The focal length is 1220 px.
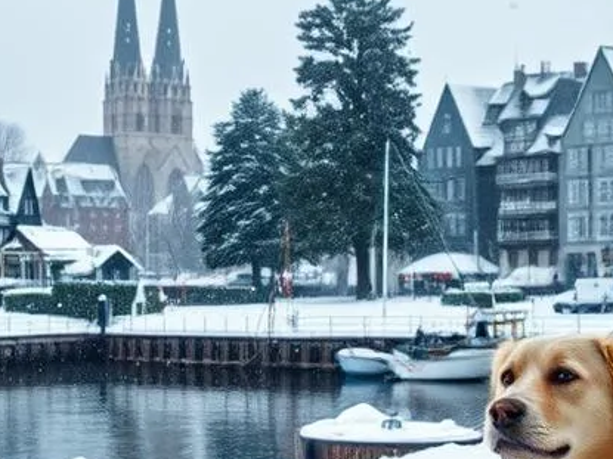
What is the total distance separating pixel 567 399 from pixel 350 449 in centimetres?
1422

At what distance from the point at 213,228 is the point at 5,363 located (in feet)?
76.2

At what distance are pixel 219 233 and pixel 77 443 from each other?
41471 mm

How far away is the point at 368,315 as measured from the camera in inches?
2330

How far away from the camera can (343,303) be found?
67.7 meters

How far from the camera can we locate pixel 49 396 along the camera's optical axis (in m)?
43.0

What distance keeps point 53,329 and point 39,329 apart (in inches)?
27.5

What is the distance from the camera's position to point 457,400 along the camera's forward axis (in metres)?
39.5

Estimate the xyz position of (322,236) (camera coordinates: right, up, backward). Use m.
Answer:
(0.81, -0.46, -65.92)

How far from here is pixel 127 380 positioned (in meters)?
49.0

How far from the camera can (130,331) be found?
56.4 metres

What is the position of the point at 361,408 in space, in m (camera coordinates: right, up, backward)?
(0.91, -3.02, -20.42)

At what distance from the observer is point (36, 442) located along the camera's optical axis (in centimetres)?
3129

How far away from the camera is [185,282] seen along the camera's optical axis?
260 feet

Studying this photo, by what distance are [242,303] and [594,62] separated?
27.4 metres

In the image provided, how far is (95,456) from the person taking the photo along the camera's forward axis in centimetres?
2842

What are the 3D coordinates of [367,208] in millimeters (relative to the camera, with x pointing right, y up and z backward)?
(3150, 1027, -65450)

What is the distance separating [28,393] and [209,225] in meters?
29.5
